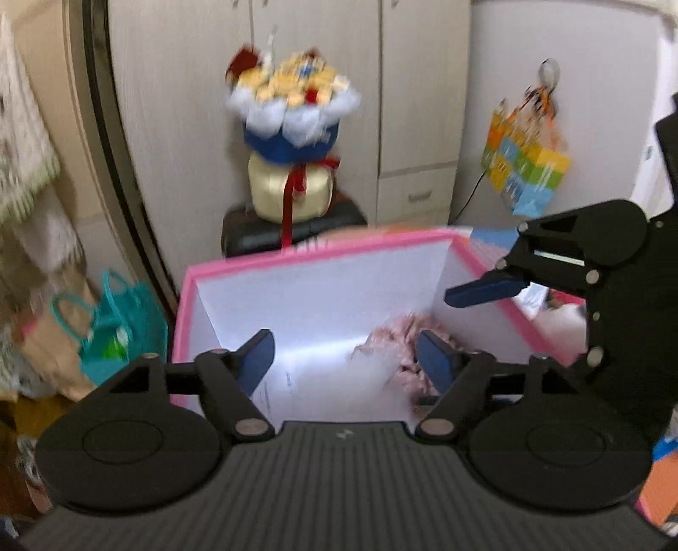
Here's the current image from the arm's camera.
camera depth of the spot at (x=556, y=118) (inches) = 25
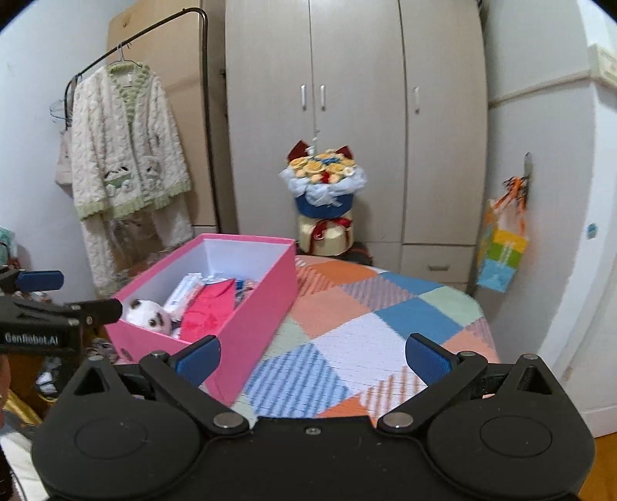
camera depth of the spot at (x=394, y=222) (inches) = 44
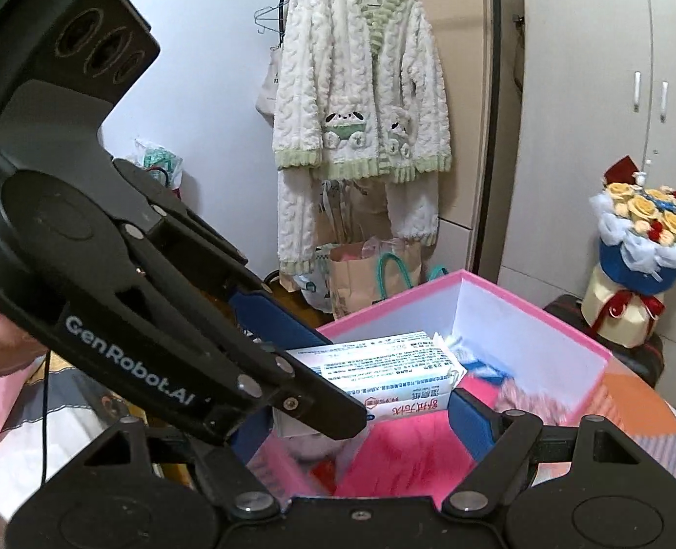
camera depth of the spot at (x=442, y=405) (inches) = 5
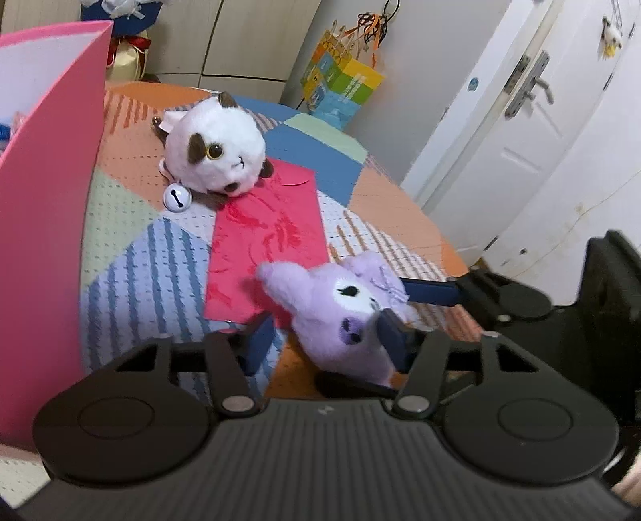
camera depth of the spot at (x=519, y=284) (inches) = 7
